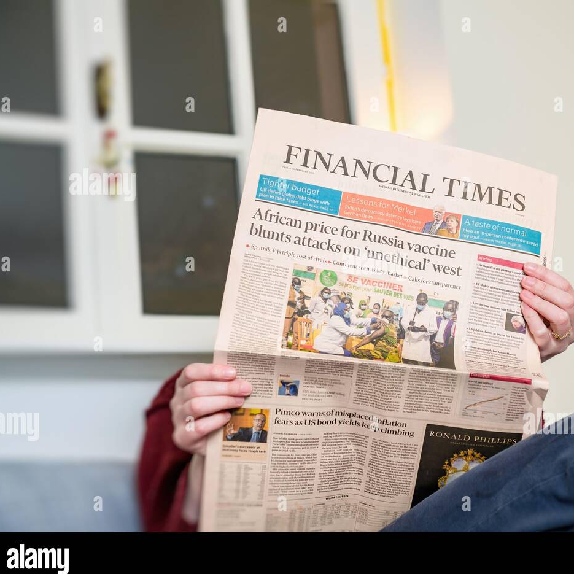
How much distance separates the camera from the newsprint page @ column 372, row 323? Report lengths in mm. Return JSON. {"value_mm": 773}
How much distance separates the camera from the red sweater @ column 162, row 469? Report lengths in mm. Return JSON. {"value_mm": 886}
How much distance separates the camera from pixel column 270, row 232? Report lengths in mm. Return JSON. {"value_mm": 762}
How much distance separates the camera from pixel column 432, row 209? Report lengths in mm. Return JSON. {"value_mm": 803}
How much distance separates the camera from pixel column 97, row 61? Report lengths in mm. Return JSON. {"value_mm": 1126}
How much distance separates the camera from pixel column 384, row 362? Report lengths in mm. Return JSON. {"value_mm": 756}
